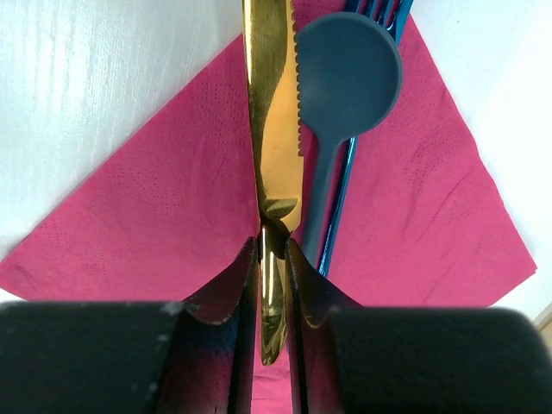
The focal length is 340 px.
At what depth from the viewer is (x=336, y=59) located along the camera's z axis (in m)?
0.116

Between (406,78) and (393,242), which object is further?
(393,242)

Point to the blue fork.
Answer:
(379, 10)

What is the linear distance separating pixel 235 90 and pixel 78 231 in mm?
93

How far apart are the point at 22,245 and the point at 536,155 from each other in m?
0.240

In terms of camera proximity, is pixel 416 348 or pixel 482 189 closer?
pixel 416 348

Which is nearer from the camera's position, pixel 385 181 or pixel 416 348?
pixel 416 348

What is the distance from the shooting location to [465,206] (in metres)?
0.167

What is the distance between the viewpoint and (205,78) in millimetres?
124

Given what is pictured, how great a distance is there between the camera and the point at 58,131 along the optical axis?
128 mm

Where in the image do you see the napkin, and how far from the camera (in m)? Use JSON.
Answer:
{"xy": [155, 207], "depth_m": 0.148}

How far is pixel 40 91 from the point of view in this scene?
0.396ft

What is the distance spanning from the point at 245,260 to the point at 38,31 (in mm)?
103

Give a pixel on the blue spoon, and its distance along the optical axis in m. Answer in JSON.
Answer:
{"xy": [348, 73], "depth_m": 0.118}

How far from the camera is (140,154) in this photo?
0.444 feet

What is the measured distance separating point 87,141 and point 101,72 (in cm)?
2.8

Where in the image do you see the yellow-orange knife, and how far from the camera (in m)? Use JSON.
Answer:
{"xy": [274, 129], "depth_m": 0.119}

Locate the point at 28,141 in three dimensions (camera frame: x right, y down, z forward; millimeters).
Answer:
(-95, -25, 128)

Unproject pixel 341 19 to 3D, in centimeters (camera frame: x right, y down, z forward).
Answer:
(2.1, -6.0, 10.8)

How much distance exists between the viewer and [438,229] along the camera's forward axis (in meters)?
0.172

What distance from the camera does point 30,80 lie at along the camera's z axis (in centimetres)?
11.8
